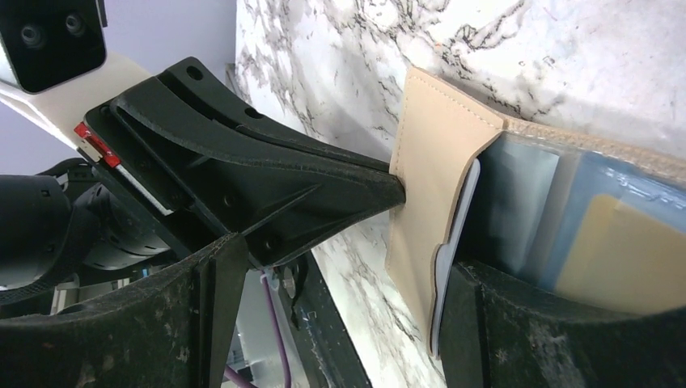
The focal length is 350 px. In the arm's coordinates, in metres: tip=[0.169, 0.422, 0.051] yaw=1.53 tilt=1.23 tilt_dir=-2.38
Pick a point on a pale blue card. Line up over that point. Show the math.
Pale blue card: at (459, 226)
Spot straight below the gripper: (396, 231)
Error right in the image ≈ 0.046 m
Error up in the image ≈ 0.014 m
Image right, in the arm's axes = (cos(yaw), sin(yaw)) = (cos(1.53), sin(1.53)) = (0.041, 0.999)
Image up, in the arm's axes = (-sin(yaw), cos(yaw)) = (-0.999, 0.041)
Move = error right * image right + error up * image up = 0.046 * (0.041, 0.999) + 0.014 * (-0.999, 0.041) = (-0.012, 0.047) m
Target = tip + move = (0.169, 0.422) + (-0.012, 0.047) = (0.157, 0.469) m
Length of the move = sqrt((-0.012)^2 + 0.047^2) = 0.049 m
Already lined up (within 0.02 m)? 0.049 >= 0.02, so no
